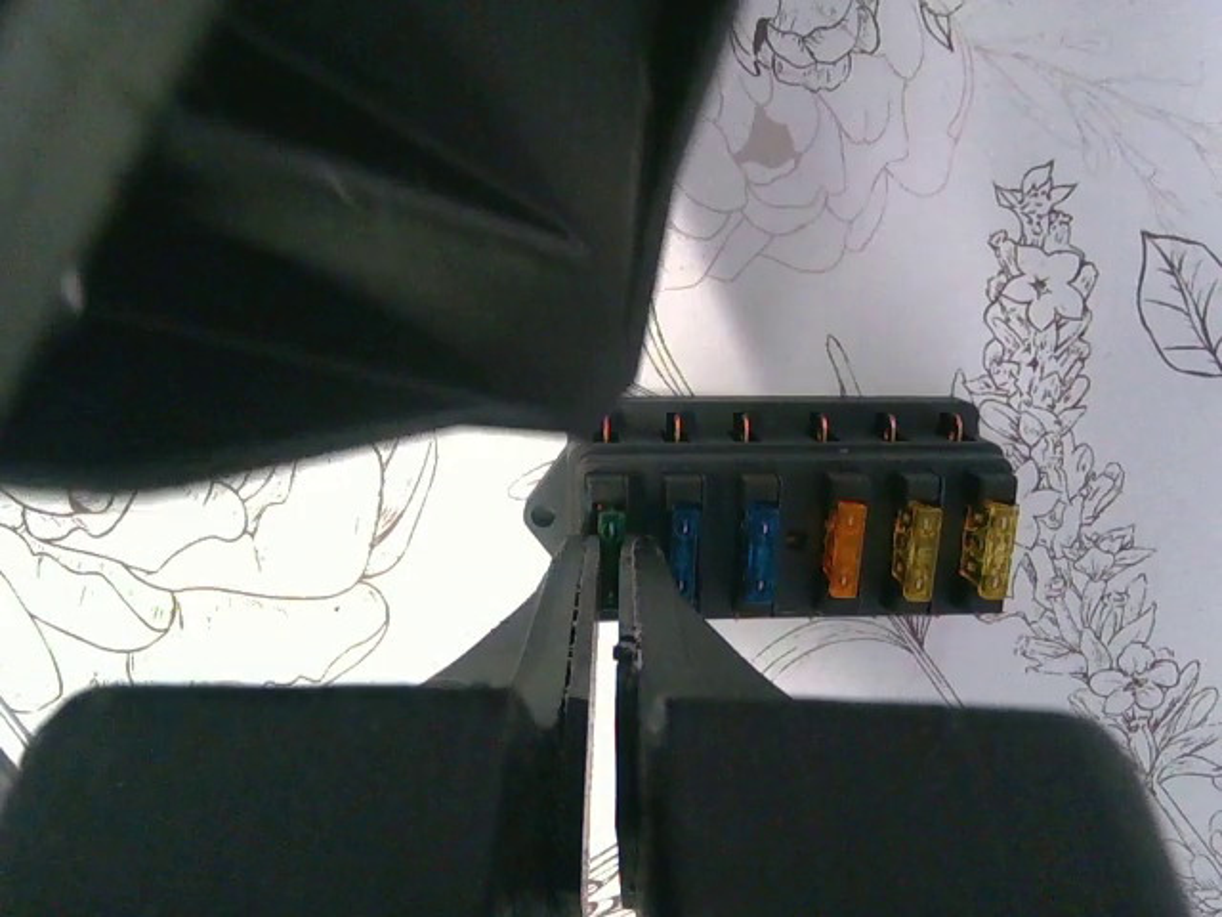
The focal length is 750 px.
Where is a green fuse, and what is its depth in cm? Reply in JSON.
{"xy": [613, 520], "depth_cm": 14.9}
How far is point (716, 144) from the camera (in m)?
0.164
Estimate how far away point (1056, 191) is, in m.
0.169
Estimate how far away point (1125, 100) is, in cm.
16.5
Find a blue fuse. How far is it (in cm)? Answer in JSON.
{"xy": [760, 526], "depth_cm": 14.7}
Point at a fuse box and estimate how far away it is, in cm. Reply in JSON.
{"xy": [799, 507], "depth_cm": 15.4}
